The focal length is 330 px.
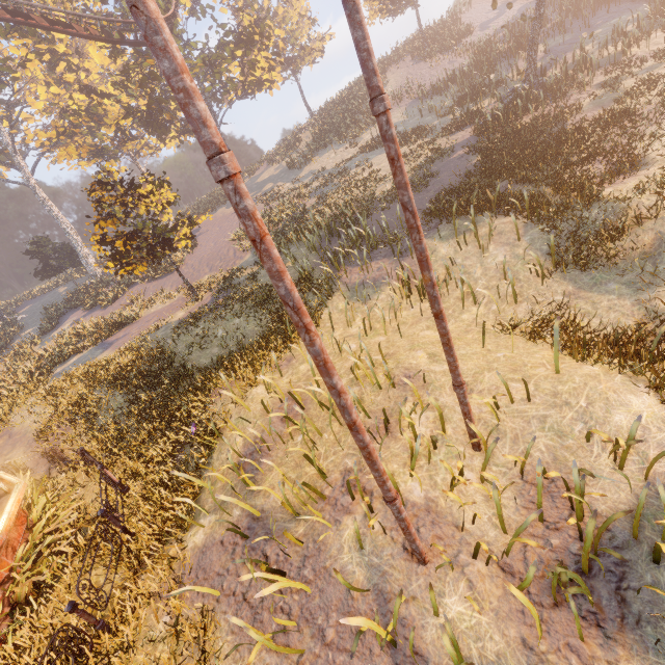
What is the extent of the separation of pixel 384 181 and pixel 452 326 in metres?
13.6

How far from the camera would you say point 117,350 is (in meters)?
17.0

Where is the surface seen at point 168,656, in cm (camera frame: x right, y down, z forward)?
(-256, 507, 521)

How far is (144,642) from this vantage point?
18.5 ft

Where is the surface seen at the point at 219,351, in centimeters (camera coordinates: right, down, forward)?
(-460, 78, 1356)

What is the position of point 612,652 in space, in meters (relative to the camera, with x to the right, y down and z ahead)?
(3.08, 3.51, 3.65)

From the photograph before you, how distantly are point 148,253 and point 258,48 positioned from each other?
77.2 ft

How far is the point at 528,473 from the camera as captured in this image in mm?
5402

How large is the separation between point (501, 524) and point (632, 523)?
5.33 ft

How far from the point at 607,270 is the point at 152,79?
101 ft

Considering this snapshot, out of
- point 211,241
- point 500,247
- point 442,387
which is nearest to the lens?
point 442,387

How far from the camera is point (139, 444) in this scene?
11.1 metres

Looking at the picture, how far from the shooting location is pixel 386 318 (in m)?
11.1

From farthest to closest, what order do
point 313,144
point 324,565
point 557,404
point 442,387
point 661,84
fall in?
point 313,144 > point 661,84 > point 442,387 > point 557,404 > point 324,565

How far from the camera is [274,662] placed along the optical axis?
15.4 feet

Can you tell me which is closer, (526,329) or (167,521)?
(167,521)

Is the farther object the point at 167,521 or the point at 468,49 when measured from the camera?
the point at 468,49

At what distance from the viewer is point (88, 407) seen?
12867 mm

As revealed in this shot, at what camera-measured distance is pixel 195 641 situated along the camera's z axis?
18.0 ft

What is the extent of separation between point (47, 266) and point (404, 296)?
40254 mm

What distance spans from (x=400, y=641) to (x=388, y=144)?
19.5 feet

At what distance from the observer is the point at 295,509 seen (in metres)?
6.23

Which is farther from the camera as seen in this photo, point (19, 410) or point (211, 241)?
point (211, 241)
